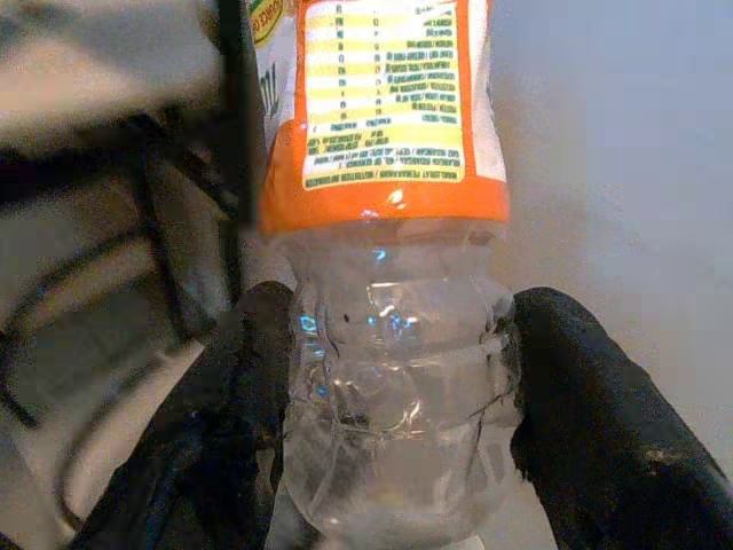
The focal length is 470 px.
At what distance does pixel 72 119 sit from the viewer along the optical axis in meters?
0.279

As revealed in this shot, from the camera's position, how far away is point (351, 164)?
69 millimetres

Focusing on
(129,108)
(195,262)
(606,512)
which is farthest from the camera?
(195,262)

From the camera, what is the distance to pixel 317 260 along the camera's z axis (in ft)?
0.243

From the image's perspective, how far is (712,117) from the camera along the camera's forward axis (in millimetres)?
207

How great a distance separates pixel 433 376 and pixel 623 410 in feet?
0.090

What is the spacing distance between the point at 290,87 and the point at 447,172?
0.029 metres

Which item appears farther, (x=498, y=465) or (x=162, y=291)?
(x=162, y=291)

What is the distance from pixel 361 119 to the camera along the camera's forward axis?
7.0 cm

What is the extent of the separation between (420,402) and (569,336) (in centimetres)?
2.6

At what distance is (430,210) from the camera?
6.8 centimetres

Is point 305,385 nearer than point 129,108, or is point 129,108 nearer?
point 305,385

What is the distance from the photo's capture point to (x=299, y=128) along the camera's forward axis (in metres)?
0.072

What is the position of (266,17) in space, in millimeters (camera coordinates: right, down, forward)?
(-17, -43, 79)

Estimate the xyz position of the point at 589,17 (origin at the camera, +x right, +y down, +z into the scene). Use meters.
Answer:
(0.107, -0.121, 0.222)

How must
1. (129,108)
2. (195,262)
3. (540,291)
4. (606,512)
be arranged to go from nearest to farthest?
(606,512) → (540,291) → (129,108) → (195,262)

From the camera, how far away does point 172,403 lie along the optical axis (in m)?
0.064

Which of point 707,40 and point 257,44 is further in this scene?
point 707,40

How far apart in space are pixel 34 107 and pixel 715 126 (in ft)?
1.139

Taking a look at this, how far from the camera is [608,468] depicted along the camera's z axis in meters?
0.060

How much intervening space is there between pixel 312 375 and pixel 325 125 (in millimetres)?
41

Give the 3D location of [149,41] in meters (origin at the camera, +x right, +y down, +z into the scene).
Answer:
(-0.153, -0.160, 0.324)
